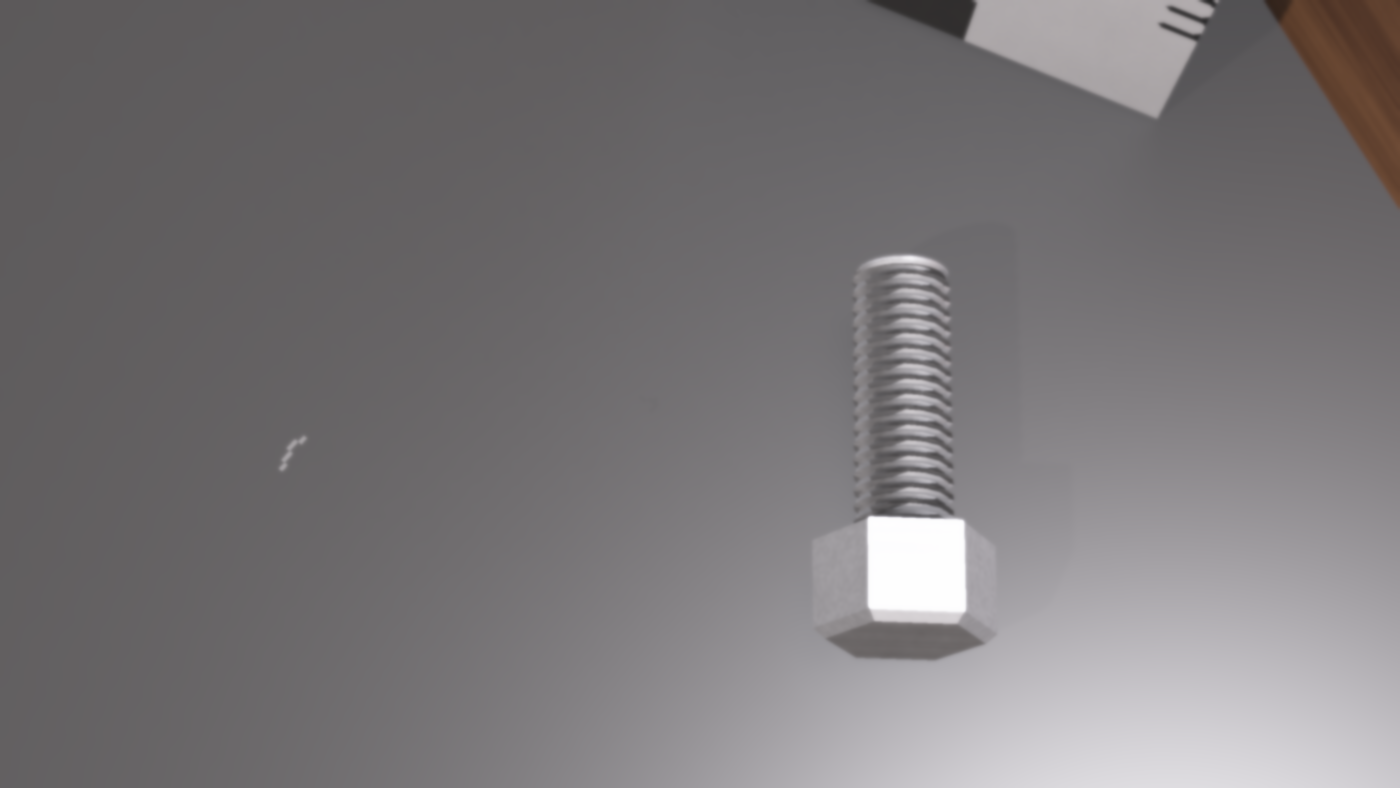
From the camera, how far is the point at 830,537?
435 millimetres

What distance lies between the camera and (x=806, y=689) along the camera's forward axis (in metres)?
0.443

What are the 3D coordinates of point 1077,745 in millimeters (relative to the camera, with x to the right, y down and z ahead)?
(60, 55, 443)

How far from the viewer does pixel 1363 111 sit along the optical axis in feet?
1.563

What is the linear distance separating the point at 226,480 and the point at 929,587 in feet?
0.373

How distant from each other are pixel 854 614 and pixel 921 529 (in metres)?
0.017

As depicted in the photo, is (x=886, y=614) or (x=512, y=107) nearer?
(x=886, y=614)

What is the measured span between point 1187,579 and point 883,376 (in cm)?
6.1

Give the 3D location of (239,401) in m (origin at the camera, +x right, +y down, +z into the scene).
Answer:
(-0.074, 0.001, 0.452)

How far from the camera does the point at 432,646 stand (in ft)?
1.447

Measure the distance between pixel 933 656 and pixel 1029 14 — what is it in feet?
0.358

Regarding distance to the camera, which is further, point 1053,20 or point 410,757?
point 1053,20

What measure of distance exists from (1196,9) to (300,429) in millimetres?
158

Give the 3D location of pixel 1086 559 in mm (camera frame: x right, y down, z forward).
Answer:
(62, 27, 454)

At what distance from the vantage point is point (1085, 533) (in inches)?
17.93

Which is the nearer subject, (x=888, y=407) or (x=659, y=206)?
(x=888, y=407)

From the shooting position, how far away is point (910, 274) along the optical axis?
1.467 feet

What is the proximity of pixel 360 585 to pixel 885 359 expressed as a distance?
90mm

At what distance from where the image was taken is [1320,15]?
47.6cm

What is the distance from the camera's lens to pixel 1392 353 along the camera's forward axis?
18.53 inches

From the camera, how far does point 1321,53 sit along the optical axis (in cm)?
48.1
